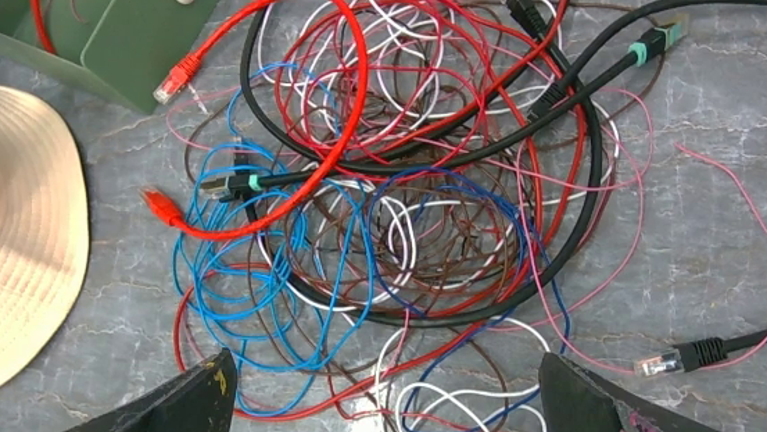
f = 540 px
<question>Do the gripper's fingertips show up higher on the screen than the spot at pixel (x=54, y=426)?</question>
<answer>Yes</answer>
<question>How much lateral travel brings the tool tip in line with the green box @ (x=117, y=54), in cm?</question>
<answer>Left by 18.9 cm</answer>
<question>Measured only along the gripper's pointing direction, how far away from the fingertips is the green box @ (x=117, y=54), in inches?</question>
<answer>Roughly 11.4 in</answer>
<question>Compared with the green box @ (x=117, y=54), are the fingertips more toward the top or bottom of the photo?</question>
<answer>Bottom</answer>
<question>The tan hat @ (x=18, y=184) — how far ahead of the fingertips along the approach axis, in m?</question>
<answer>Roughly 0.243 m</answer>
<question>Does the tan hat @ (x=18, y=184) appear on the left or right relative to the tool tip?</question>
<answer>Left</answer>
